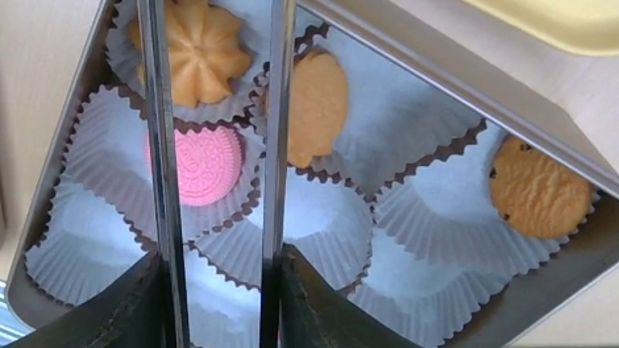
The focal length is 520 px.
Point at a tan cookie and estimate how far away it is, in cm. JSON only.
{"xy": [539, 197], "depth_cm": 19.1}
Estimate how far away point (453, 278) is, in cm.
24.0
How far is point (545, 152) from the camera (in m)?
0.152
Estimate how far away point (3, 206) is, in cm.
27.2
